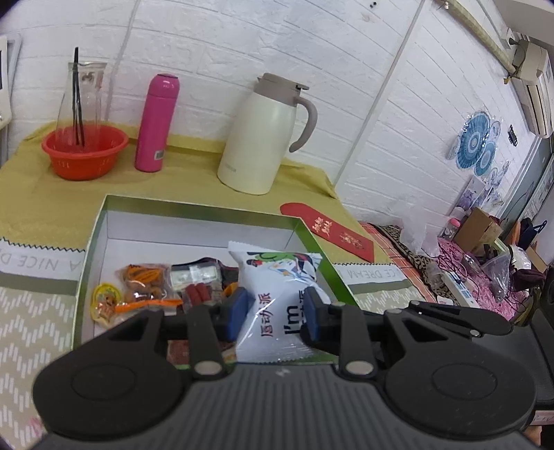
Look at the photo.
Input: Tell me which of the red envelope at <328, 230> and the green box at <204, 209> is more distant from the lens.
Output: The red envelope.
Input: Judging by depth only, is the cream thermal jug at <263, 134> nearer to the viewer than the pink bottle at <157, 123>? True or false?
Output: False.
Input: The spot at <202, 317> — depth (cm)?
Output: 8.8 centimeters.
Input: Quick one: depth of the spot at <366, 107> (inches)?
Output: 25.9 inches.
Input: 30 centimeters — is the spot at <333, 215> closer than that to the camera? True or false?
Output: False.
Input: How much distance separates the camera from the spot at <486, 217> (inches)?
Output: 44.9 inches.
